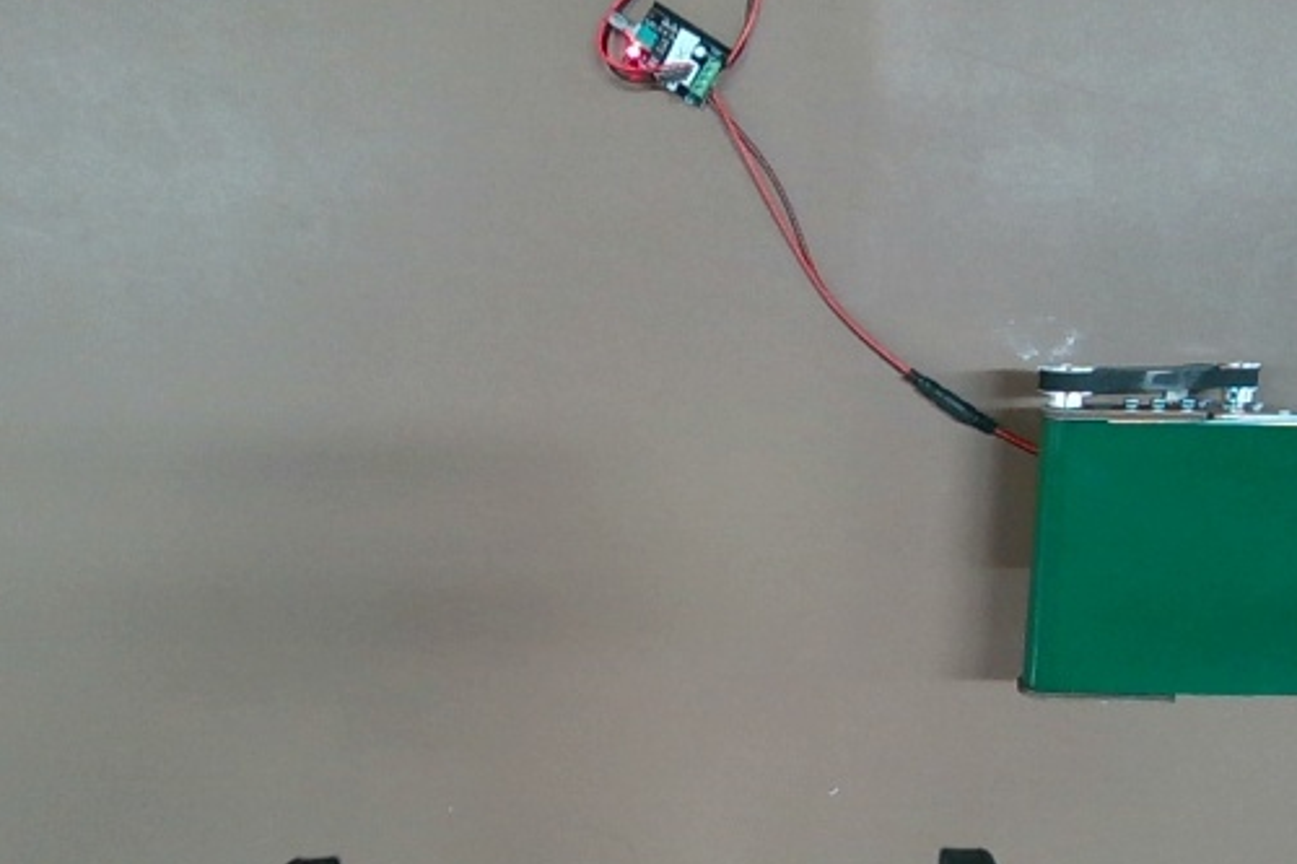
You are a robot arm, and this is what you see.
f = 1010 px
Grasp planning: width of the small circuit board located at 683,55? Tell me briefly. The small circuit board located at 683,55: about 33 mm.
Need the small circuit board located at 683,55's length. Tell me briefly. About 48 mm, I think.
